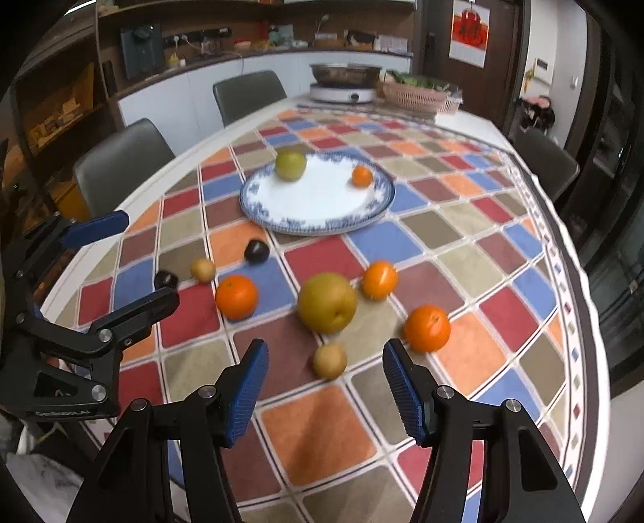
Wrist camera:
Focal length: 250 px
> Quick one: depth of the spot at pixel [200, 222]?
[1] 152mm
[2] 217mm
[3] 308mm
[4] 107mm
3
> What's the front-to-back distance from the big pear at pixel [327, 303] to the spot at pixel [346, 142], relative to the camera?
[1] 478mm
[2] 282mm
2
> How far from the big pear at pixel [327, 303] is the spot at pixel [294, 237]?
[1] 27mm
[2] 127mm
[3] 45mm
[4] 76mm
2
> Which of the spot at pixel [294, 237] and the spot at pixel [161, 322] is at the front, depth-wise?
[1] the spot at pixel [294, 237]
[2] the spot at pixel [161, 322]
2
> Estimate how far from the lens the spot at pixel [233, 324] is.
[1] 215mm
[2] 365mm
1
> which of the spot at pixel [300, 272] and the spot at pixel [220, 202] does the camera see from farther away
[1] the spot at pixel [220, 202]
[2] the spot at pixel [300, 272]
1
